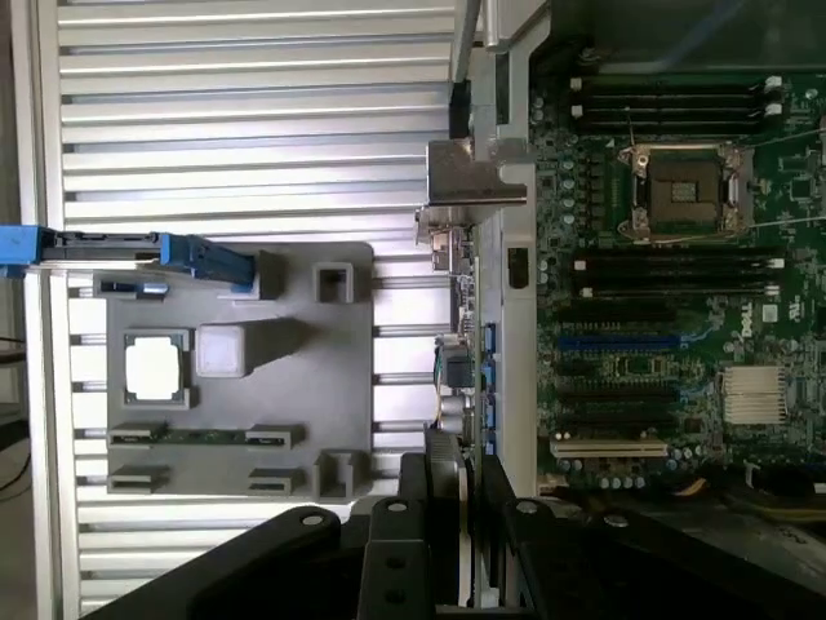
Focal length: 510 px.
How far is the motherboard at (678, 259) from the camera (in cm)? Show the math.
Real size: about 31.4 cm
Endpoints: (678, 75), (678, 488)
Size in pixels = 488 - 75 = 413 px
Distance from the camera = focal length * real size / size in pixels = 510 * 31.4 / 413 = 38.8 cm
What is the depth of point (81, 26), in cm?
41.9
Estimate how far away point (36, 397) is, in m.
0.424
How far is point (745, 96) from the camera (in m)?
0.382
